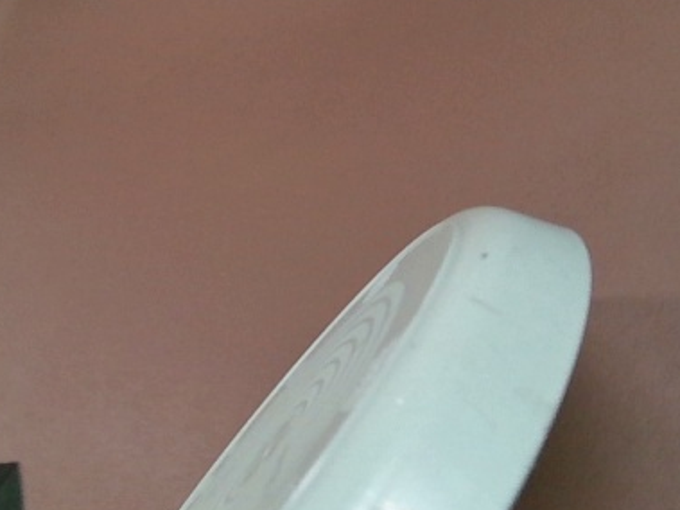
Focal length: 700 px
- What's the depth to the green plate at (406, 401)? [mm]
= 109
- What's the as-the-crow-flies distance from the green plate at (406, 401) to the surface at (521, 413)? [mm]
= 17
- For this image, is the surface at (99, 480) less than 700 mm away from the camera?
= Yep
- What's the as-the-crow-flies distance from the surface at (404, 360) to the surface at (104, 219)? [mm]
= 296
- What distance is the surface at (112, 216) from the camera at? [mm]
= 372
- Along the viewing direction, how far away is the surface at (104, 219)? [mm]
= 373
